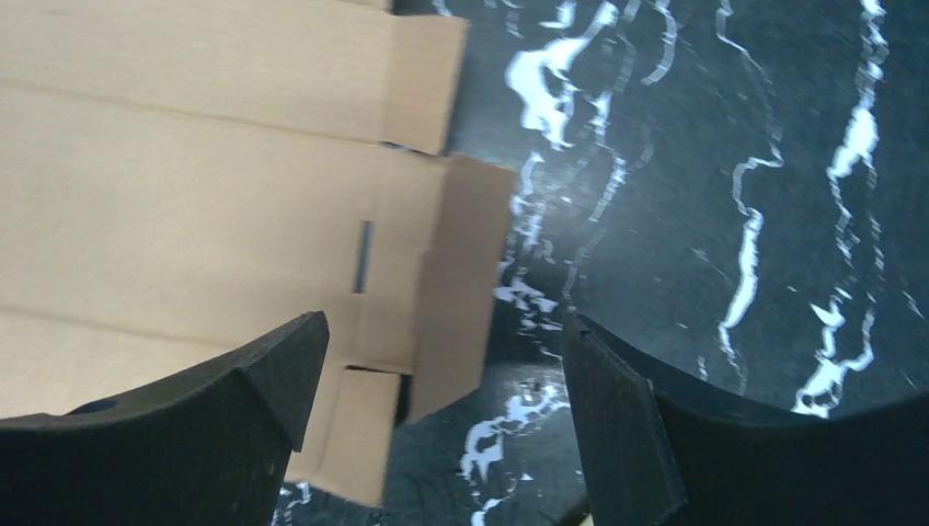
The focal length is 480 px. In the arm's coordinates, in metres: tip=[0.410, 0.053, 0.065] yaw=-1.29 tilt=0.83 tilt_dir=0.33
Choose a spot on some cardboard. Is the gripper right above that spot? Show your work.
Cardboard: at (202, 175)
Where the gripper would land: (446, 313)
Gap right in the picture ≈ -0.101 m
Gap up in the picture ≈ 0.054 m
Picture right, in the arm's axes = (cos(yaw), sin(yaw)) = (cos(-1.29), sin(-1.29)) = (0.277, -0.961)
Picture up, in the arm's axes = (-sin(yaw), cos(yaw)) = (0.961, 0.277)
Move = gap right * picture right + gap up * picture up = -0.101 * (0.277, -0.961) + 0.054 * (0.961, 0.277) = (0.024, 0.112) m
Target = tip + move = (0.410, 0.053) + (0.024, 0.112) = (0.434, 0.165) m
Length of the move = sqrt(0.024^2 + 0.112^2) = 0.115 m
Lined up (within 0.02 m)? 0.115 >= 0.02, so no
